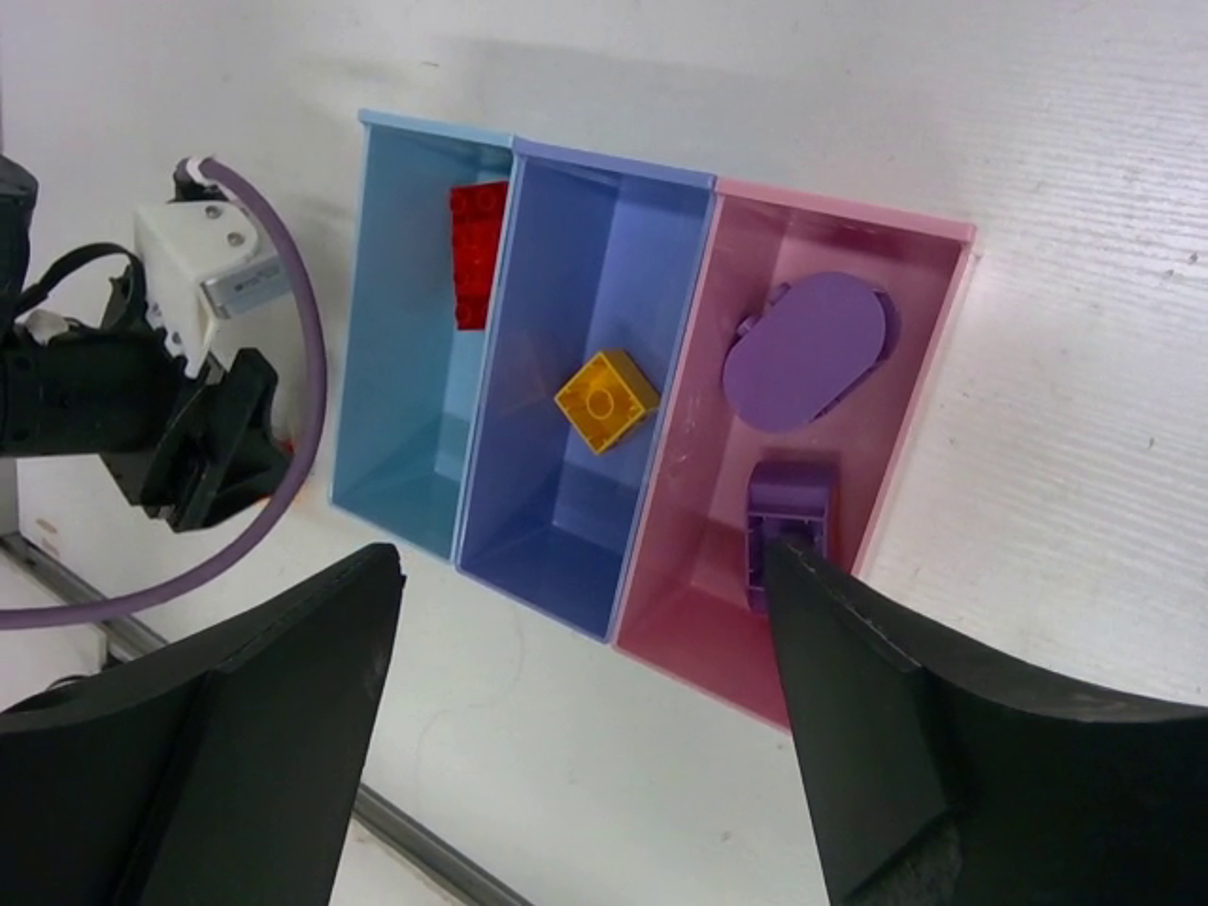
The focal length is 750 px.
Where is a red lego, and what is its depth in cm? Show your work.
Position in the image: (478, 251)
Edges: (477, 184), (477, 331)
Apparent size = 331 − 184 = 147 px
Real size ≈ 6.3 cm
Depth = focal length × real size ÷ apparent size = 750 × 6.3 ÷ 147 = 32.1 cm
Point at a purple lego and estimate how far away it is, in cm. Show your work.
Position in the image: (788, 514)
Edges: (746, 535), (829, 535)
Apparent size = 829 − 746 = 83 px
Real size ≈ 3.1 cm
Depth = focal length × real size ÷ apparent size = 750 × 3.1 ÷ 83 = 28.0 cm
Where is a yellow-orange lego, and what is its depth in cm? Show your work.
Position in the image: (606, 402)
Edges: (573, 425), (640, 370)
Apparent size = √((640 − 573)² + (425 − 370)²) = 87 px
Real size ≈ 3.7 cm
Depth = focal length × real size ÷ apparent size = 750 × 3.7 ÷ 87 = 31.9 cm
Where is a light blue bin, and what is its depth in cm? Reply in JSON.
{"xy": [406, 378], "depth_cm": 34.9}
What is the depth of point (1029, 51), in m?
0.238
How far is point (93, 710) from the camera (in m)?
0.069
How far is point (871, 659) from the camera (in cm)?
8.9
